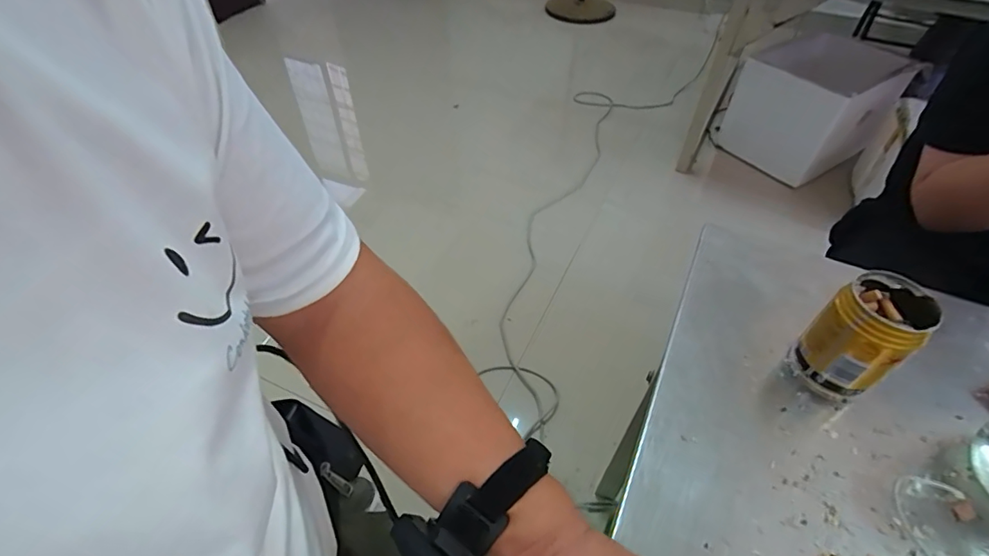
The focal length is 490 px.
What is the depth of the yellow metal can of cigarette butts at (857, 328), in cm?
38.9
